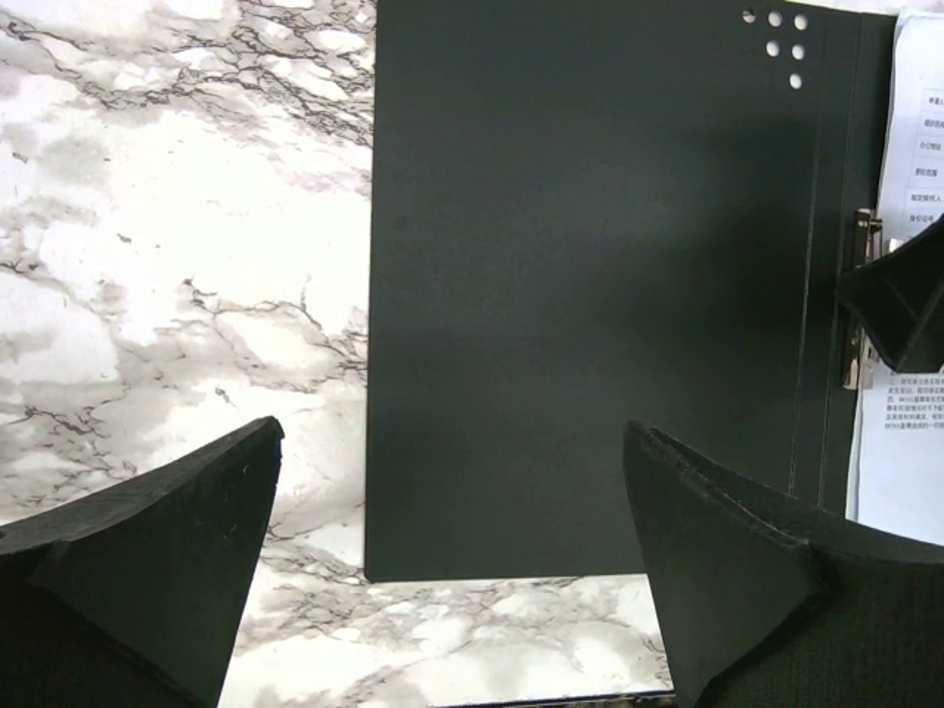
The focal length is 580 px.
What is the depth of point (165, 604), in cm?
9.4
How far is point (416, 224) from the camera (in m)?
0.282
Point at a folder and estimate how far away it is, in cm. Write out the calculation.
Location: (624, 188)
Endpoints: (370, 285), (835, 297)
Size in pixels = sqrt((835 - 370)^2 + (297 - 285)^2) = 465 px
True size ≈ 25.2 cm
Distance from the camera = focal length * true size / size in pixels = 580 * 25.2 / 465 = 31.4 cm
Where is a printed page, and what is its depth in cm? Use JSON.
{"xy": [900, 446], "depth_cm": 33.1}
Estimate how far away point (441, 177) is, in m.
0.282
